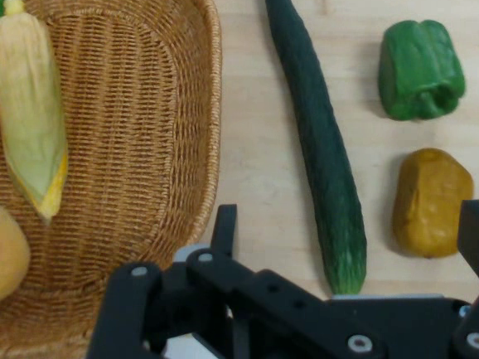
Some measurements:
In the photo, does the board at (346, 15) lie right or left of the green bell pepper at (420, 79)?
left
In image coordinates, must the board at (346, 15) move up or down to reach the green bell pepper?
down
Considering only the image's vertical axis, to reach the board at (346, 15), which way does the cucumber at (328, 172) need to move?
up
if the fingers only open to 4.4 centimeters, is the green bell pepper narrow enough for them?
no
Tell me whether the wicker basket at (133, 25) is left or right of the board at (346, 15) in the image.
left
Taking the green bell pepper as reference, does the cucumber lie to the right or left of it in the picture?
left
